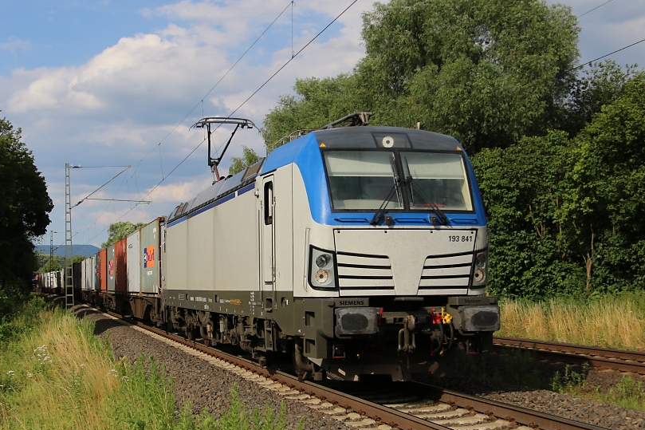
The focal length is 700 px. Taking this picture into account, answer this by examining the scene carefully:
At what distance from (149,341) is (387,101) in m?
18.7

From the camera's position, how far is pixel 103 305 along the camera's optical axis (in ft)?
134

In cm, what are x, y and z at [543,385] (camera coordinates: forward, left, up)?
(1051, -326, -254)

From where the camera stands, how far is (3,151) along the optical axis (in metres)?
27.0

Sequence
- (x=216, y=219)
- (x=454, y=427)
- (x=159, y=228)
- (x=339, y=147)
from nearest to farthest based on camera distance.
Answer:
(x=454, y=427), (x=339, y=147), (x=216, y=219), (x=159, y=228)

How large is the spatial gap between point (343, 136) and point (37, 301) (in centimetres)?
2383

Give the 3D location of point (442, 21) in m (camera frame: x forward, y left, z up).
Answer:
(31.98, -5.27, 8.51)

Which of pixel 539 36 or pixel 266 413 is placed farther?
pixel 539 36

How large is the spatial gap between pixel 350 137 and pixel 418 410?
11.8 ft

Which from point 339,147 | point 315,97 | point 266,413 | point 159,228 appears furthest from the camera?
point 315,97

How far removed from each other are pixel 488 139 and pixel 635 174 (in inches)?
441

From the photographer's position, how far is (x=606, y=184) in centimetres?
2024

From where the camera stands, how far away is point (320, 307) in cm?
835

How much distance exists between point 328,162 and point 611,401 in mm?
4852

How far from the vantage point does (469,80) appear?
28997 mm

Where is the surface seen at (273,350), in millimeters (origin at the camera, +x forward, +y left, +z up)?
(10476, 752, -2063)

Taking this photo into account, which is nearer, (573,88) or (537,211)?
(537,211)

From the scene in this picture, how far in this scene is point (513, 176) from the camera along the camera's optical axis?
77.9ft

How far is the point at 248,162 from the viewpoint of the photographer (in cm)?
4849

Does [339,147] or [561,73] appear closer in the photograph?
[339,147]

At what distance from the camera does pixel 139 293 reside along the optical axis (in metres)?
24.4

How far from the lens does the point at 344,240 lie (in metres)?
8.52

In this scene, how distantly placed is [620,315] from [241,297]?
28.4 feet
